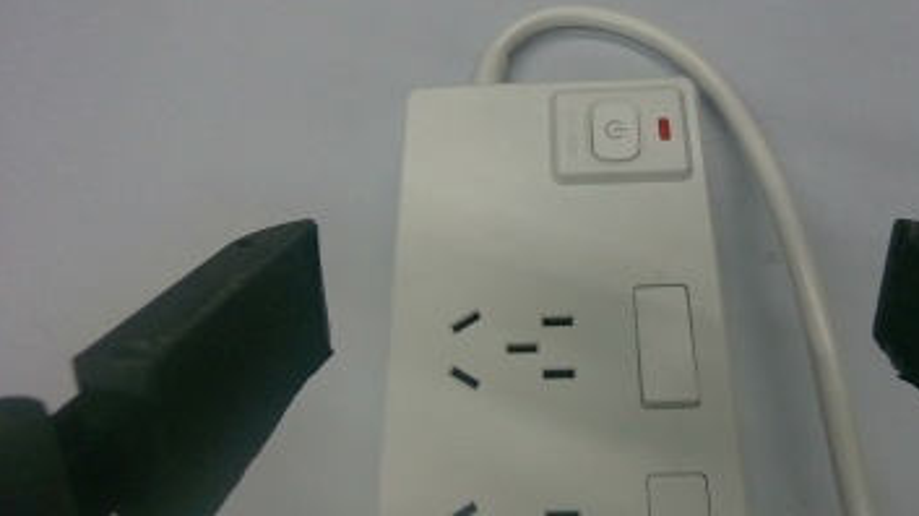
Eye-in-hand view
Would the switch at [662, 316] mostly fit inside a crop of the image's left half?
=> No.
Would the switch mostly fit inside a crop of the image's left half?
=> No.
